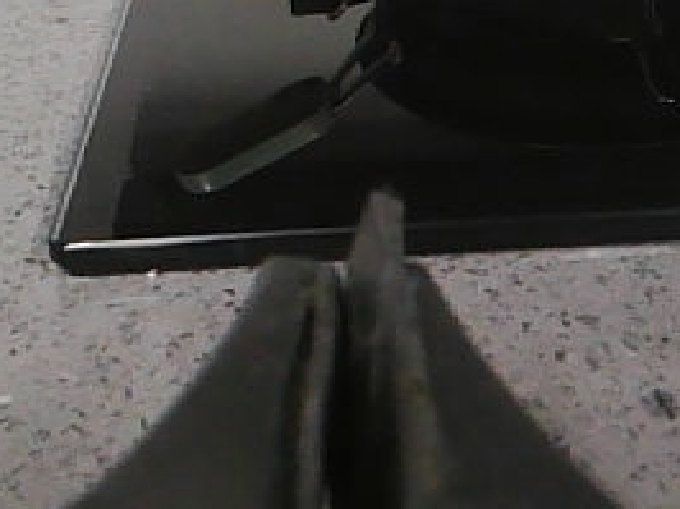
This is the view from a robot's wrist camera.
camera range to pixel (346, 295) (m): 0.13
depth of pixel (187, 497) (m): 0.08
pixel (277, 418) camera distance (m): 0.09
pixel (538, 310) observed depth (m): 0.23
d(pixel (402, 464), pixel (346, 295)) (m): 0.04
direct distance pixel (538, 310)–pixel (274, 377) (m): 0.14
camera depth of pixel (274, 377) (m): 0.10
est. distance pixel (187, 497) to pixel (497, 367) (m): 0.15
